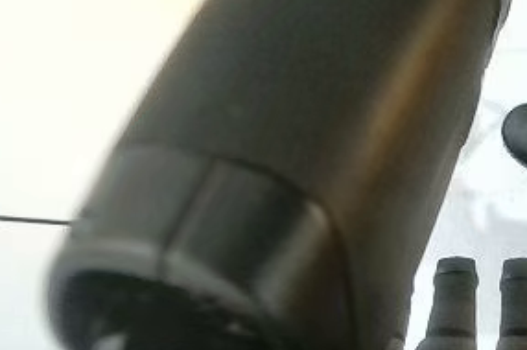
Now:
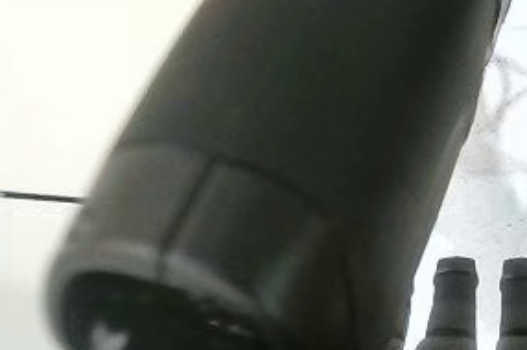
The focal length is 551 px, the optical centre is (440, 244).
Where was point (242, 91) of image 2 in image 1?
on the gripper
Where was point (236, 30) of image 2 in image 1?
on the gripper
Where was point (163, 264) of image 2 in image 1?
on the gripper
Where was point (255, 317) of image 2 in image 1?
on the gripper
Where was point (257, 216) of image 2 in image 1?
on the gripper
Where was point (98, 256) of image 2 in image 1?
on the gripper
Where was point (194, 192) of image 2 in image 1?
on the gripper
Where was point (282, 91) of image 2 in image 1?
on the gripper
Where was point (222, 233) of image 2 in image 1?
on the gripper
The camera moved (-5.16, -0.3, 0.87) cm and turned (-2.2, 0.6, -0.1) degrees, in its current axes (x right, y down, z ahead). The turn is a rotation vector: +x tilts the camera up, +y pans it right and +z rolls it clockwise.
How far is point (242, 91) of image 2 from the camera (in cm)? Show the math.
In image 1: it moves with the camera, so can't triangulate
Depth: about 5.3 cm
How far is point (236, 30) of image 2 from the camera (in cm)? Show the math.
In image 1: it moves with the camera, so can't triangulate
Depth: about 5.6 cm
